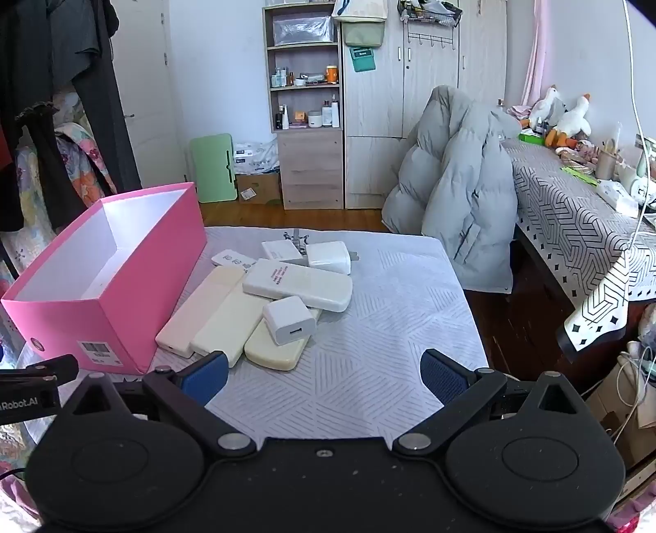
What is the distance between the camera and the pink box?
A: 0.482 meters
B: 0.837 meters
A
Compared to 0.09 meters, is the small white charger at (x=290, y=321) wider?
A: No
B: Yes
A
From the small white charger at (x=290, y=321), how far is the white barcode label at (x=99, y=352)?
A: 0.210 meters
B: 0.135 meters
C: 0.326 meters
A
